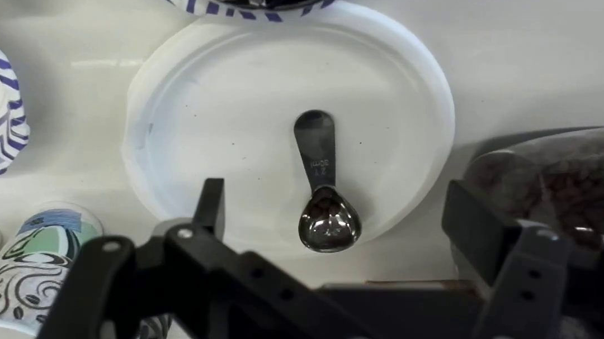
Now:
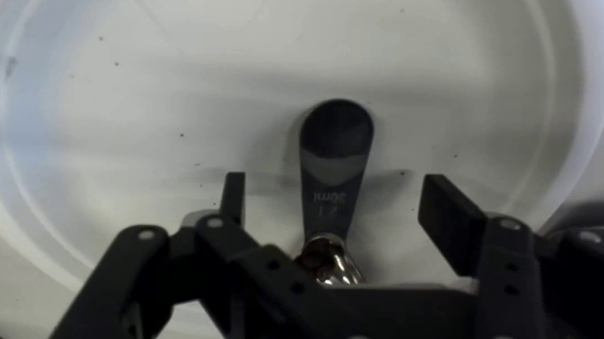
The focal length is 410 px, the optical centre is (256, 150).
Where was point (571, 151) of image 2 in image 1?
[444, 113]
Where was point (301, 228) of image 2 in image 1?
[308, 183]
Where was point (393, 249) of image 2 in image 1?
[370, 187]
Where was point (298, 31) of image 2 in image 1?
[279, 83]
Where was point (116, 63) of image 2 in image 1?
[195, 115]
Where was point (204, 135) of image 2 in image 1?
[245, 141]
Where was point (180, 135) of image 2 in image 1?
[232, 144]
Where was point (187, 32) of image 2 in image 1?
[226, 94]
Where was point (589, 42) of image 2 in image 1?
[424, 61]
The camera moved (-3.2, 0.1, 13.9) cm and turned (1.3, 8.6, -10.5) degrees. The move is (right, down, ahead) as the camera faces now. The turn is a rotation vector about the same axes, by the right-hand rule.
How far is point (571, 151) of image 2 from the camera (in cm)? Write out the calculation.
In image 1: (444, 113)
Lens distortion: small
Corrected for the turn = (444, 113) rotated by (-1.3, -8.6, 10.5) degrees = (376, 152)
Disparity in x = 376 - 571 = -195 px
Pixels from centre = 376 - 256 = 120 px
Depth = (focal length × move right - pixels from centre × move ahead) / disparity = (410 × (-3.2) - 120 × 13.9) / (-195) = (-1312 - 1668) / (-195) = -2980 / (-195) = 15.3 cm
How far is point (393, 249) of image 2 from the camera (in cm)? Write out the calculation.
In image 1: (370, 187)
Lens distortion: small
Corrected for the turn = (370, 187) rotated by (-1.3, -8.6, 10.5) degrees = (297, 209)
Disparity in x = 297 - 393 = -96 px
Pixels from centre = 297 - 256 = 41 px
Depth = (focal length × move right - pixels from centre × move ahead) / disparity = (410 × (-3.2) - 41 × 13.9) / (-96) = (-1312 - 569.9) / (-96) = -1881.9 / (-96) = 19.6 cm
